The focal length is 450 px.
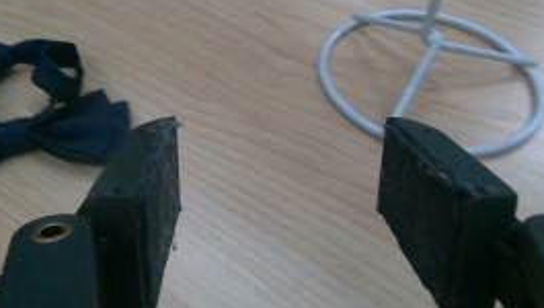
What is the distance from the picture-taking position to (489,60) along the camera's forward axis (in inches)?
11.73

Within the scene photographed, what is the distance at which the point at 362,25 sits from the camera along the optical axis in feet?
1.048

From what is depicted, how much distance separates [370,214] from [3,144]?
0.191 meters

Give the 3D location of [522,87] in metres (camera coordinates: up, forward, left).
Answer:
(0.042, 0.282, -0.154)

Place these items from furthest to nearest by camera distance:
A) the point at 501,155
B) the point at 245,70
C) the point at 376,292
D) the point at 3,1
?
the point at 3,1
the point at 245,70
the point at 501,155
the point at 376,292

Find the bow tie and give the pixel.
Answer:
(11, 124)

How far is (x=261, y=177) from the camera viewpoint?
231 mm

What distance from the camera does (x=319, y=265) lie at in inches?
7.95

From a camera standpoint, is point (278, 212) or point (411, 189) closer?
point (411, 189)

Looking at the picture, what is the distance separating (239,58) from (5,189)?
15.8 cm

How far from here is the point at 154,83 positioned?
0.275m

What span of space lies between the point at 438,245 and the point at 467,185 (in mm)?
12

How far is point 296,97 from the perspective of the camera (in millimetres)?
271

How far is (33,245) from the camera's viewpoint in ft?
0.208

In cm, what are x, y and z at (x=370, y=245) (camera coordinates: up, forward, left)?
(-4.1, 20.9, -4.5)

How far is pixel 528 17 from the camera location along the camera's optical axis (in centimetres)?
33.4

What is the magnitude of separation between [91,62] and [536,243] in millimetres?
280

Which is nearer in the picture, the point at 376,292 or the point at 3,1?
the point at 376,292
